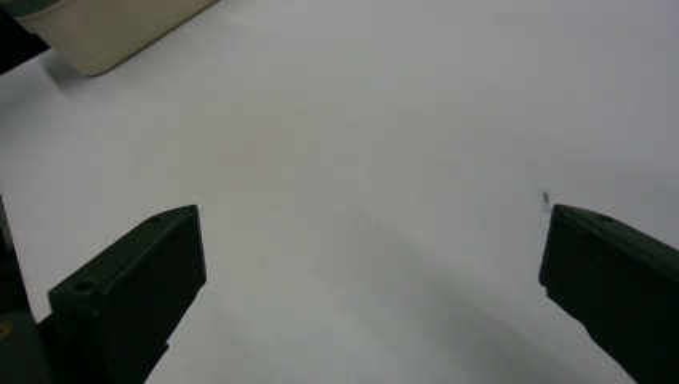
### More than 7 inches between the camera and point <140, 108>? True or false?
True.

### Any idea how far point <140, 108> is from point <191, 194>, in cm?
About 15 centimeters.

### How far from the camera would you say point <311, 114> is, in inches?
About 10 inches.

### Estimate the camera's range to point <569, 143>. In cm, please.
About 17 centimeters.

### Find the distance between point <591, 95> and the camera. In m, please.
About 0.19 meters.

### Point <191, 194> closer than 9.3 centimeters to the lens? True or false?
False.

